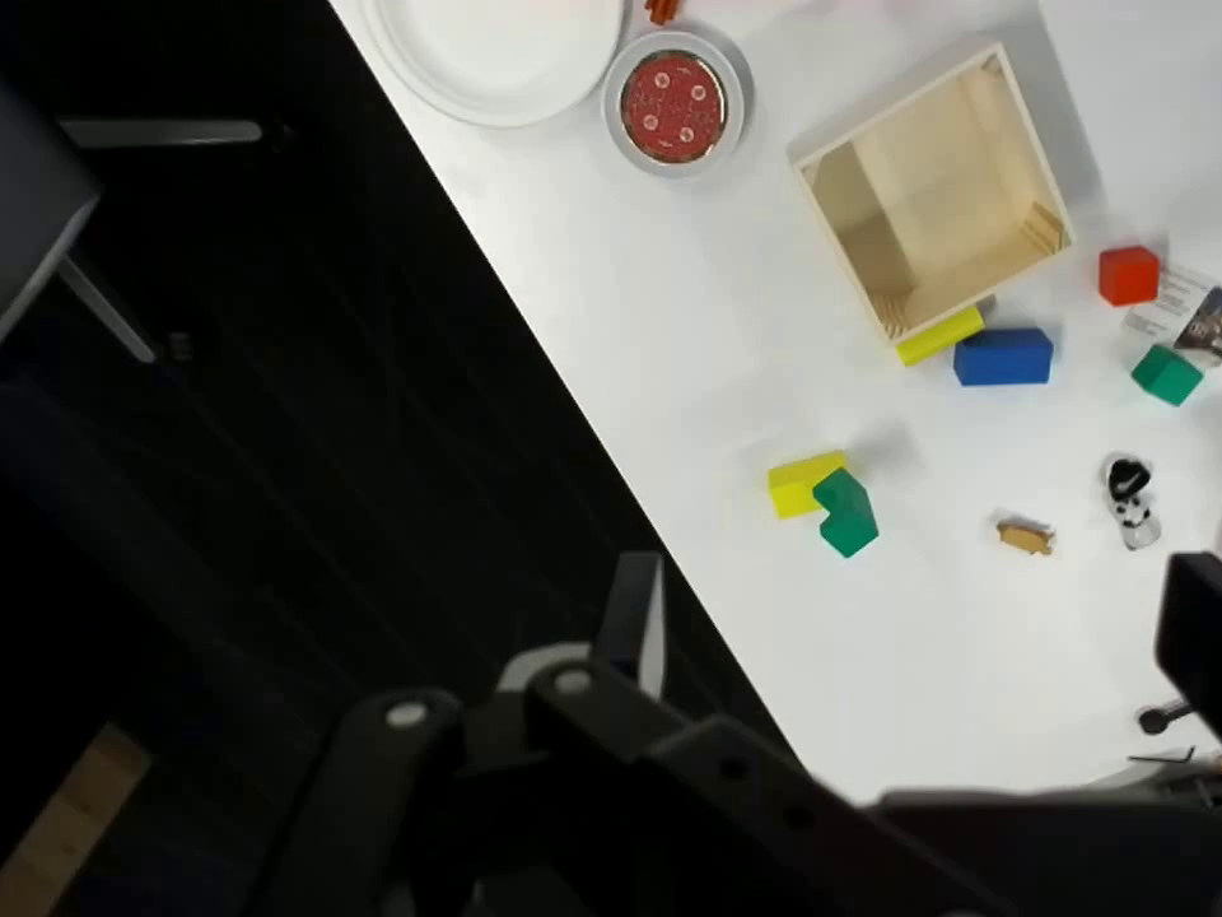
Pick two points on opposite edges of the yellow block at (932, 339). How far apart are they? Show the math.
Real size: about 5.8 cm
Opposite edges: (900, 356), (979, 316)
Size in the image = sqrt((979 - 900)^2 + (356 - 316)^2) = 89 px
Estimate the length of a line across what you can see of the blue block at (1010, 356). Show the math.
Real size: about 6.5 cm
Opposite edges: (953, 358), (1051, 355)
Size in the image = sqrt((1051 - 953)^2 + (358 - 355)^2) = 98 px
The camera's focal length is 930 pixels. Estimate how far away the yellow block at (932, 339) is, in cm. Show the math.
Distance = focal length * real size / size in the image = 930 * 5.8 / 89 = 60.6 cm
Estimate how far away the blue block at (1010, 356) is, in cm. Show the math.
Distance = focal length * real size / size in the image = 930 * 6.5 / 98 = 61.7 cm
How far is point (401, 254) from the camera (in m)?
1.349
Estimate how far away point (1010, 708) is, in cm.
83.8
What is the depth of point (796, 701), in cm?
82.4
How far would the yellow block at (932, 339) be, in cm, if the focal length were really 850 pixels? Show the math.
Distance = focal length * real size / size in the image = 850 * 5.8 / 89 = 55.4 cm
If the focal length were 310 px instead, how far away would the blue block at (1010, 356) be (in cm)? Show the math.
Distance = focal length * real size / size in the image = 310 * 6.5 / 98 = 20.6 cm
